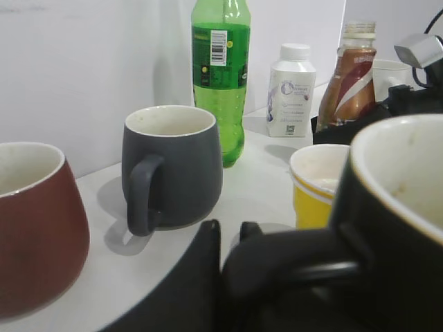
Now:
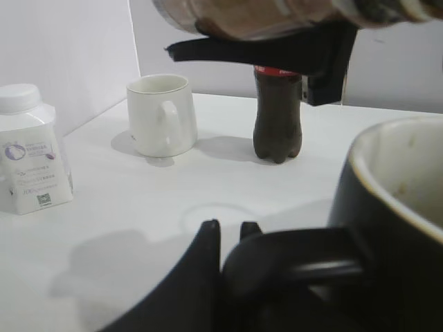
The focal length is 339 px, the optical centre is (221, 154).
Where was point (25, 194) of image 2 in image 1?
[280, 121]
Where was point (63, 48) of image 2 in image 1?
[299, 32]
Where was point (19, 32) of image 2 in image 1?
[281, 13]
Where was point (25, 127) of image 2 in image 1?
[299, 71]
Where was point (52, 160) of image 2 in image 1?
[306, 101]
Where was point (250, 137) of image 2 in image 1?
out of view
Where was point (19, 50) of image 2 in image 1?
[278, 26]
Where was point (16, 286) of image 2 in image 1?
[286, 171]
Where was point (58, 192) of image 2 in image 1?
[300, 127]
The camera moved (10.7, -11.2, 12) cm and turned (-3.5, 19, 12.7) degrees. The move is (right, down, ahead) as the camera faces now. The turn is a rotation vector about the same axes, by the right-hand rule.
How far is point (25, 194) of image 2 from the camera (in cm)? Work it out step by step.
In image 1: (280, 121)
Lens distortion: small
With the camera's turn undone = (280, 121) rotated by (3.5, -19, -12.7) degrees = (156, 100)
Disparity in x = 156 - 25 = 131 px
Pixels from centre = 156 - 221 = -65 px
Depth = (focal length * move right - pixels from centre * move ahead) / disparity = (339 * 10.7 - (-65) * 12) / 131 = (3627.3 - (-780)) / 131 = 4407.3 / 131 = 33.6 cm
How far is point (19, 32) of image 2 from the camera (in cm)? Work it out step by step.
In image 1: (281, 13)
Lens distortion: small
With the camera's turn undone = (281, 13) rotated by (3.5, -19, -12.7) degrees = (132, -11)
Disparity in x = 132 - 19 = 113 px
Pixels from centre = 132 - 221 = -89 px
Depth = (focal length * move right - pixels from centre * move ahead) / disparity = (339 * 10.7 - (-89) * 12) / 113 = (3627.3 - (-1068)) / 113 = 4695.3 / 113 = 41.6 cm
